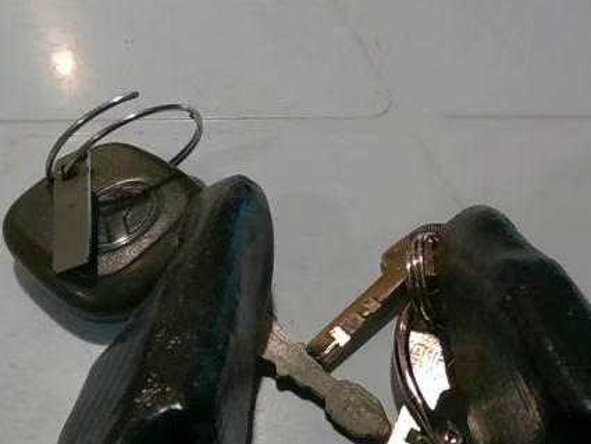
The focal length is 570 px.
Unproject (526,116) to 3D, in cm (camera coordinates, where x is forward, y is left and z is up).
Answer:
(15.8, -6.6, 3.1)

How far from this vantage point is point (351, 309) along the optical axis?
0.357ft

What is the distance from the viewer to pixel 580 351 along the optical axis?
6.2 cm

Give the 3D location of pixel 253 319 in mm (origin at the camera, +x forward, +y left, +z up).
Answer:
(93, 7, -16)

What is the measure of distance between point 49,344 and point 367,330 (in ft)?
0.19

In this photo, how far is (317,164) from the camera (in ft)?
0.45

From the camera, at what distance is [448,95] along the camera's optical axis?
0.16 m

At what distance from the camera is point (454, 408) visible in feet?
0.31

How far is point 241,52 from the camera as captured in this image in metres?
0.16

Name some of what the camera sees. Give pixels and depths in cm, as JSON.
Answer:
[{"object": "black fob", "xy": [99, 228], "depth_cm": 9.9}]

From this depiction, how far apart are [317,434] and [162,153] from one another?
7.2 cm

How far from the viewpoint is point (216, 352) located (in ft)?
0.22

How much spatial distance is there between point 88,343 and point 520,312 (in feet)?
0.23

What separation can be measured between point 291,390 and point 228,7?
0.12 m

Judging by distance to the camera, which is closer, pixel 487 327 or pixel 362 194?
pixel 487 327

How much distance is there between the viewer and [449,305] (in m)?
0.10

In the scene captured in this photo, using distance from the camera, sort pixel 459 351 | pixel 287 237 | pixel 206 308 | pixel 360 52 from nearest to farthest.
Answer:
pixel 206 308 → pixel 459 351 → pixel 287 237 → pixel 360 52

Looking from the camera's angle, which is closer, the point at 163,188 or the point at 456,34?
the point at 163,188
